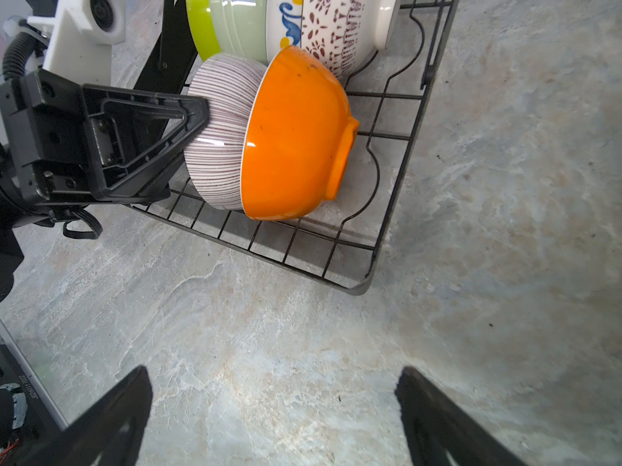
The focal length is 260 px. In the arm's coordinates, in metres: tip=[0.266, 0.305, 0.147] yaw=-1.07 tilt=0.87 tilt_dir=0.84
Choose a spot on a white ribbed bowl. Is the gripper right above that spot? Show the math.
White ribbed bowl: at (220, 133)
Going straight down, the gripper lands at: (337, 355)
Gap right in the picture ≈ -0.049 m
Gap up in the picture ≈ 0.131 m
Picture right, in the arm's axes = (cos(yaw), sin(yaw)) = (cos(-1.07), sin(-1.07)) = (0.480, -0.877)
Picture up, in the arm's axes = (-sin(yaw), cos(yaw)) = (0.877, 0.480)
Move = gap right × picture right + gap up × picture up = -0.049 × (0.480, -0.877) + 0.131 × (0.877, 0.480) = (0.091, 0.106) m
New position = tip + move = (0.266, 0.305) + (0.091, 0.106) = (0.357, 0.411) m
Length of the move = √(0.091² + 0.106²) = 0.140 m
Lined up (within 0.02 m)? 0.140 ≥ 0.02, so no
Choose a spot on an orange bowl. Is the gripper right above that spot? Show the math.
Orange bowl: at (296, 133)
Going straight down, the gripper lands at: (337, 355)
Gap right in the picture ≈ -0.001 m
Gap up in the picture ≈ 0.127 m
Picture right, in the arm's axes = (cos(yaw), sin(yaw)) = (cos(-1.07), sin(-1.07)) = (0.480, -0.877)
Picture up, in the arm's axes = (-sin(yaw), cos(yaw)) = (0.877, 0.480)
Move = gap right × picture right + gap up × picture up = -0.001 × (0.480, -0.877) + 0.127 × (0.877, 0.480) = (0.111, 0.062) m
New position = tip + move = (0.266, 0.305) + (0.111, 0.062) = (0.377, 0.367) m
Length of the move = √(0.111² + 0.062²) = 0.127 m
Lined up (within 0.02 m)? 0.127 ≥ 0.02, so no
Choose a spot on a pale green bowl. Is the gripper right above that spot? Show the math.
Pale green bowl: at (240, 28)
Going straight down, the gripper lands at: (337, 355)
Gap right in the picture ≈ -0.050 m
Gap up in the picture ≈ 0.243 m
Picture right, in the arm's axes = (cos(yaw), sin(yaw)) = (cos(-1.07), sin(-1.07)) = (0.480, -0.877)
Picture up, in the arm's axes = (-sin(yaw), cos(yaw)) = (0.877, 0.480)
Move = gap right × picture right + gap up × picture up = -0.050 × (0.480, -0.877) + 0.243 × (0.877, 0.480) = (0.189, 0.160) m
New position = tip + move = (0.266, 0.305) + (0.189, 0.160) = (0.455, 0.465) m
Length of the move = √(0.189² + 0.160²) = 0.248 m
Lined up (within 0.02 m)? 0.248 ≥ 0.02, so no
